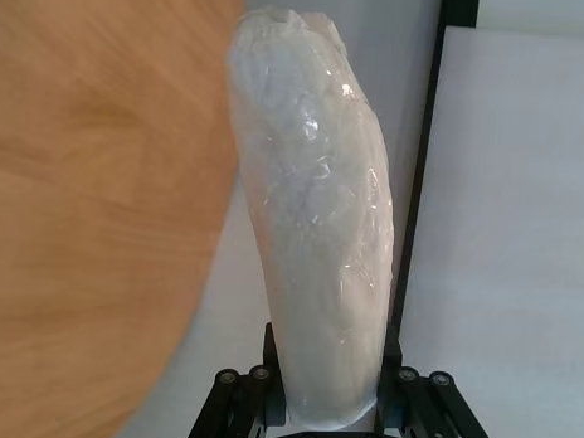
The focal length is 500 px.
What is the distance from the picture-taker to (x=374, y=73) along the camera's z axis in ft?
2.40

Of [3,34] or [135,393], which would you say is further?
[135,393]

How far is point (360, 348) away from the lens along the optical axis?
0.448 ft

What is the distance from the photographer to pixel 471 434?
12.0 cm

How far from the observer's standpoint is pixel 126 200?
16.95 inches

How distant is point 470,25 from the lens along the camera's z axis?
2.385 feet

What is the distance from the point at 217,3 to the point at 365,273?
1.598 ft

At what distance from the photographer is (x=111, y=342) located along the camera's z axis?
443mm

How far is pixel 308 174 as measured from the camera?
132 mm

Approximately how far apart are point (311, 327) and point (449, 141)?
0.57m

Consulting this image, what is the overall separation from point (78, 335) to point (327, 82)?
340 millimetres

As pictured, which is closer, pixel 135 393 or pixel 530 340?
pixel 135 393

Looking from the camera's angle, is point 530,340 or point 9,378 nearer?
point 9,378

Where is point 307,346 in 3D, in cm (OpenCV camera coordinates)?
(0.4, 3.5, 13.6)

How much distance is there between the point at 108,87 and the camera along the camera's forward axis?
378 mm

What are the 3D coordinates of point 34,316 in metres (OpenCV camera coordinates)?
(-0.175, 0.066, 0.340)

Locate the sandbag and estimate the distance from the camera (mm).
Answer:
(312, 218), 133 mm

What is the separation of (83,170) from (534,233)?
50.3 centimetres
